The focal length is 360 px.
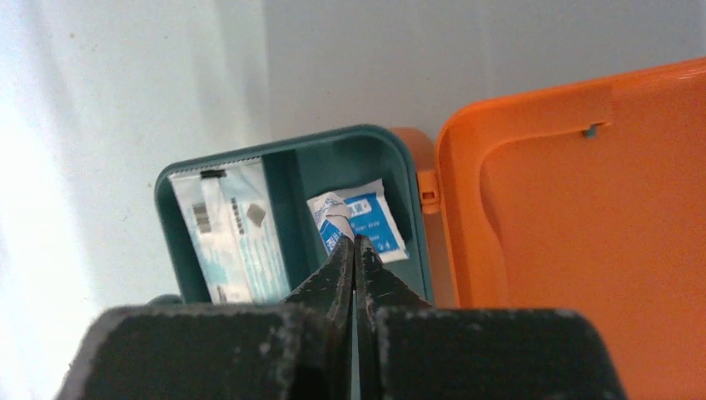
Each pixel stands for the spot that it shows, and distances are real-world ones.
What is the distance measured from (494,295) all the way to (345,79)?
0.654ft

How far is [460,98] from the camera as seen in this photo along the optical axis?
0.268 metres

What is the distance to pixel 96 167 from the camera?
1.321ft

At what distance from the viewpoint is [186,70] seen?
0.338 meters

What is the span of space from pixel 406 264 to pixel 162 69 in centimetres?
30.9

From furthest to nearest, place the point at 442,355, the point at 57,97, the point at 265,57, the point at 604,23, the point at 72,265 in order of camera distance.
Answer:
the point at 72,265 → the point at 57,97 → the point at 265,57 → the point at 604,23 → the point at 442,355

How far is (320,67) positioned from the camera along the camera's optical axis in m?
0.297

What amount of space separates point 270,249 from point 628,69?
257 millimetres

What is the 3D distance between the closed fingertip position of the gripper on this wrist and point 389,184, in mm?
52

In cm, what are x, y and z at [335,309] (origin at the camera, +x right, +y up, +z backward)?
(-0.4, -2.3, -7.6)

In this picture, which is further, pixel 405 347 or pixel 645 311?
pixel 645 311

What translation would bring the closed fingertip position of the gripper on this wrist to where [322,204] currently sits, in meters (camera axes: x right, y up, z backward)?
(-0.018, 0.015, -0.051)

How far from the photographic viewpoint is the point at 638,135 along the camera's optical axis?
0.173 metres

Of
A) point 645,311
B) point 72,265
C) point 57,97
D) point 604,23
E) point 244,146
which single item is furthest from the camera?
point 72,265

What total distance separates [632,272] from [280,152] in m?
0.200

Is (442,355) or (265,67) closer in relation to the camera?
(442,355)

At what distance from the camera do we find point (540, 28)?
0.243 metres

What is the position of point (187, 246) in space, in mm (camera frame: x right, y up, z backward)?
(-104, -28, -221)

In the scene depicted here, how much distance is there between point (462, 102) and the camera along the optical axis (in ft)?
0.882

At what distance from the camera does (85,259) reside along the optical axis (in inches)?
17.45

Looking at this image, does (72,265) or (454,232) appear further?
(72,265)

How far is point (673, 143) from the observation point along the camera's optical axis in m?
0.173

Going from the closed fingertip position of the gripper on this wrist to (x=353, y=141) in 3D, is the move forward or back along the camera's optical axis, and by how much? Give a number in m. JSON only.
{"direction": "forward", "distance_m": 0.040}

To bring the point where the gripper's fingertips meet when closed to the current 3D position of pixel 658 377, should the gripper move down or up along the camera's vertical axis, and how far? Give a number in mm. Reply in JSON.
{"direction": "down", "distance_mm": 80}

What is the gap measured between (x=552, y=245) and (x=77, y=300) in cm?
55.5

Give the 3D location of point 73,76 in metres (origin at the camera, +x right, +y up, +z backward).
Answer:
(-0.306, 0.136, -0.384)

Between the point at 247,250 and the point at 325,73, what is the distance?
163 mm
